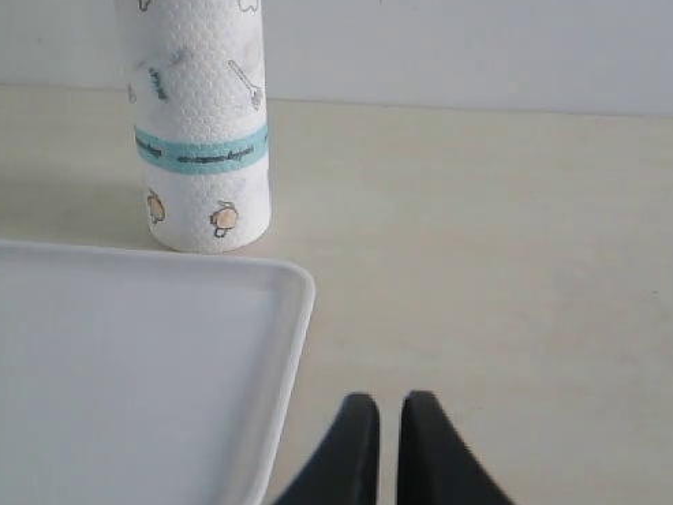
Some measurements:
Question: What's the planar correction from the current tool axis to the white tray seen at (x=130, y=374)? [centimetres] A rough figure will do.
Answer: The alignment correction needed for the white tray seen at (x=130, y=374) in the gripper frame is 14 cm left and 11 cm down.

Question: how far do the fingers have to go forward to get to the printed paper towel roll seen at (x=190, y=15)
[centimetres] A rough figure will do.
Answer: The printed paper towel roll seen at (x=190, y=15): 29 cm.

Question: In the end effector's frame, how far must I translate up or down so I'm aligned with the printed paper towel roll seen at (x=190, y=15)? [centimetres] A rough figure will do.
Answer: The up/down offset of the printed paper towel roll seen at (x=190, y=15) from the tool axis, in the end effector's frame, is 7 cm up.

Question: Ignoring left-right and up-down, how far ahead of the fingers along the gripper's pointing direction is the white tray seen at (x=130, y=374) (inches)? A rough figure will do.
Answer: Around 8 in to go.

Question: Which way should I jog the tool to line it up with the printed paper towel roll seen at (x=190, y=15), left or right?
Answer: Easy: left.

